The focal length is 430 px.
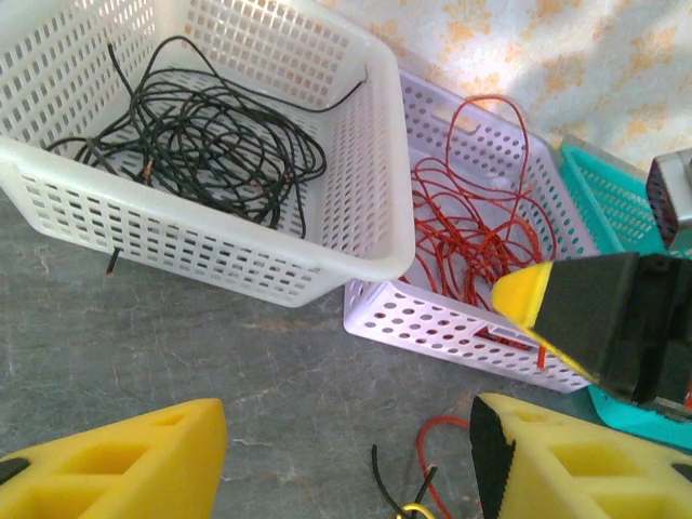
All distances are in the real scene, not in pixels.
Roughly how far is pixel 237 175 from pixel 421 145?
0.273m

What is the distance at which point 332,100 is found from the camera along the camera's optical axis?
1.612 ft

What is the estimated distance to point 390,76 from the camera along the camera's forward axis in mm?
416

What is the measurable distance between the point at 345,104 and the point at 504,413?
0.454 m

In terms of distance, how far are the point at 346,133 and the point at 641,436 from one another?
0.411 m

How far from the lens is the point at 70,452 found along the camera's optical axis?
0.227 feet

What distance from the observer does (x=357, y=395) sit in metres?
0.305

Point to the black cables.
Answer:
[205, 130]

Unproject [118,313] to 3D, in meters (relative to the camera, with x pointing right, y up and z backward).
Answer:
(-0.141, -0.033, -0.268)

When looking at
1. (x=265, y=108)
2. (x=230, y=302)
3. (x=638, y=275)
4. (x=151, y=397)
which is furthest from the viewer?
(x=265, y=108)

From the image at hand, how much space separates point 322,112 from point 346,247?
0.247 meters

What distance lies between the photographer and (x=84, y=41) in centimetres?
30.0

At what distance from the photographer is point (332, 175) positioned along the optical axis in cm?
41.2

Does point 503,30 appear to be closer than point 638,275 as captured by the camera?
No

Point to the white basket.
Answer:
(216, 243)

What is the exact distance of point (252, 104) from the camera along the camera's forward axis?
0.456 meters

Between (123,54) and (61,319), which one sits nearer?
(61,319)

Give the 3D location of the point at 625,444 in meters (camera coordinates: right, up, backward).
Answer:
(0.045, -0.029, -0.067)

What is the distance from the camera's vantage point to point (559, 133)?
0.567 metres
